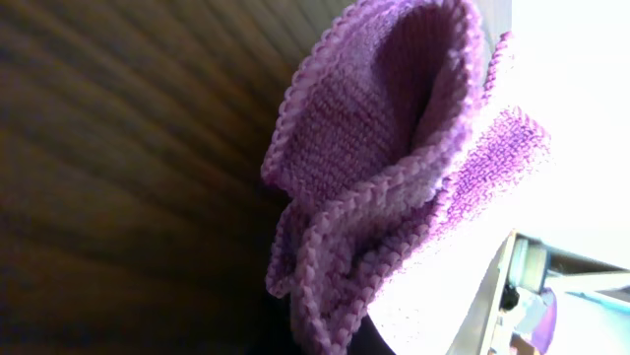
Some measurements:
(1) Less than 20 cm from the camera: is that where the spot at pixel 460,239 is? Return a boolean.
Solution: true
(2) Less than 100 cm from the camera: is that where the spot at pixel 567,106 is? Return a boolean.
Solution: true
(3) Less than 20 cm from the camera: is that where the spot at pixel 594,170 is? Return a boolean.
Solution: false
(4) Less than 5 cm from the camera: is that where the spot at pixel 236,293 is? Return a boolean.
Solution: false
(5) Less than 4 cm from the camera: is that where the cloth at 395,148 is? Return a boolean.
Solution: false
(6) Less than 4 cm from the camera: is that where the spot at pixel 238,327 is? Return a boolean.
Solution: false
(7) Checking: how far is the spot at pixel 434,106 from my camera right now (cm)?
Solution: Estimated at 6.6 cm.
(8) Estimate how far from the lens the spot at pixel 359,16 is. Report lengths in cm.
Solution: It's about 6.9 cm away.
